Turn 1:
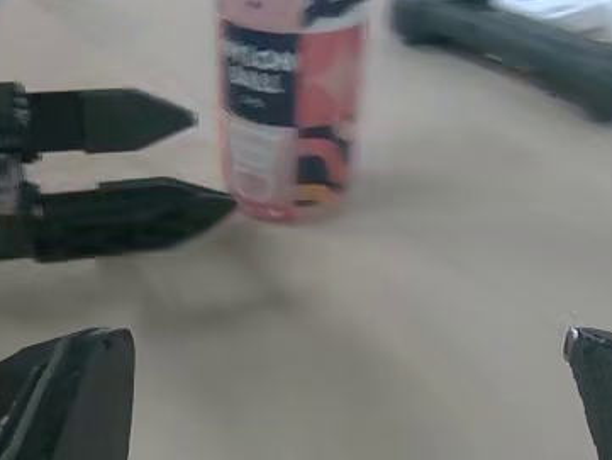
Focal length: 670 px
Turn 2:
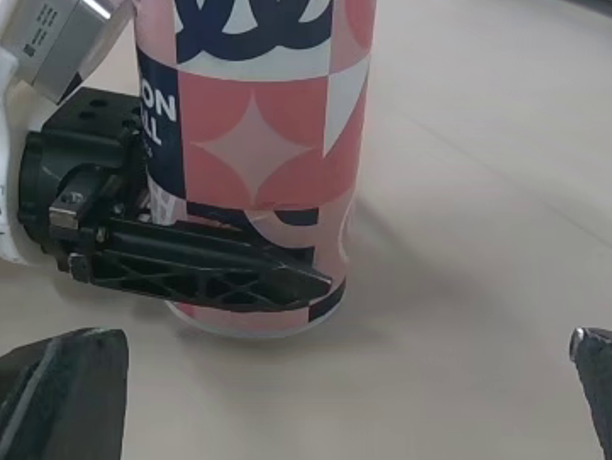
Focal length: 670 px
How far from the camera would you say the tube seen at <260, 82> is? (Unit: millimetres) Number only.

177

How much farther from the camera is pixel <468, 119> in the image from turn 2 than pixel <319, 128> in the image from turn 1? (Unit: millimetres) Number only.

47

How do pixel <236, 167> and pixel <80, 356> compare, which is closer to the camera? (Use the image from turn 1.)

pixel <80, 356>

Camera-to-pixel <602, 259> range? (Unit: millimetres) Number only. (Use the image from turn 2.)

269

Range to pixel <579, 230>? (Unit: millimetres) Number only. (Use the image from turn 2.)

283

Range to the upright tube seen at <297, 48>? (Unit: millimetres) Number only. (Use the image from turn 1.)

284

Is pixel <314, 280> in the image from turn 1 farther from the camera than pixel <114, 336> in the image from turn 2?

yes

